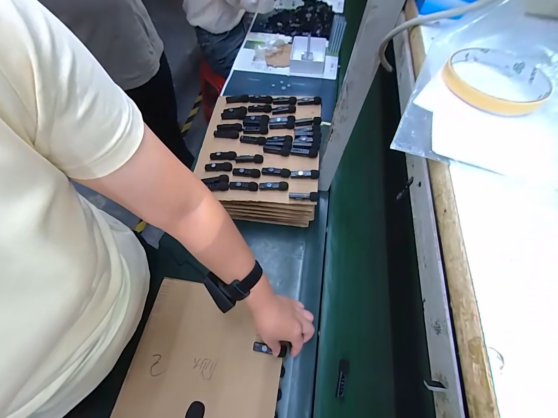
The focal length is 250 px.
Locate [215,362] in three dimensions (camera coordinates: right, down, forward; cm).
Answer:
(-12.4, 30.0, 48.5)

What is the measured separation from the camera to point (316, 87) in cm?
93.7

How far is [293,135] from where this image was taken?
61.9 centimetres

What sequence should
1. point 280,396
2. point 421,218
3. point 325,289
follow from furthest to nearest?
1. point 325,289
2. point 280,396
3. point 421,218

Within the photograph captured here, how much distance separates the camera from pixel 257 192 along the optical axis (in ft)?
1.836

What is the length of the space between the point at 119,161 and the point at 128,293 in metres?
0.249

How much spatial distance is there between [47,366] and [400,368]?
29.02 inches

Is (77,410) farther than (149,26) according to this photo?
No

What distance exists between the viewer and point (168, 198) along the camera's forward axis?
0.305 m

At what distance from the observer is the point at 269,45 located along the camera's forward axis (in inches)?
38.69

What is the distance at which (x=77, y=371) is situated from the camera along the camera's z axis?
33.4cm

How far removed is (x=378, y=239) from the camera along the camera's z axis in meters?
0.722

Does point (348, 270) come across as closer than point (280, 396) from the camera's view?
No

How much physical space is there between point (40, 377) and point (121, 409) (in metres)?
0.278

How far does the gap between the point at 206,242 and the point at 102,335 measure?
19.0 centimetres

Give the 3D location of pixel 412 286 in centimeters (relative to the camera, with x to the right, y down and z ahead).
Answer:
(37.2, 21.7, 69.7)

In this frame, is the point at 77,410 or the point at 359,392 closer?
the point at 77,410

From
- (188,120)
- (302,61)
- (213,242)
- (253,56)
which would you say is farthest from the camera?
(188,120)

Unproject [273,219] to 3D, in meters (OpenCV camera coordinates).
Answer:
(-0.013, 0.026, 0.627)

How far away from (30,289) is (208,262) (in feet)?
0.704

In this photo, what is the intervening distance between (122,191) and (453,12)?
0.388 metres

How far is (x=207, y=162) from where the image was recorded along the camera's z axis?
610mm

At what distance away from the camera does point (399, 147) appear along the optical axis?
0.186m
